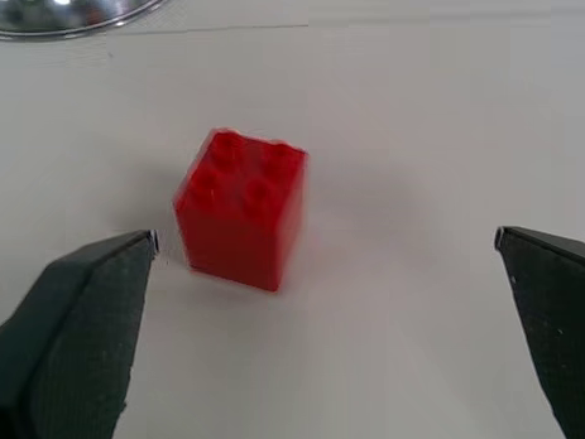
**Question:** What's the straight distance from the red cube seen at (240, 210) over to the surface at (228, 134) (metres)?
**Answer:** 0.029 metres

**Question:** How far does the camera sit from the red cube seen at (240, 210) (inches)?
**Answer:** 5.7 inches

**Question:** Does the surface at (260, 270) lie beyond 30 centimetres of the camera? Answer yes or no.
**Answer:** No

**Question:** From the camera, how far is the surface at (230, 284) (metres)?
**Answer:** 0.170 metres

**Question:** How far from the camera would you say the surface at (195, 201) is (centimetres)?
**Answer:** 14.8 centimetres

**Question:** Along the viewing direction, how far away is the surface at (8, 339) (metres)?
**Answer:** 0.062 metres

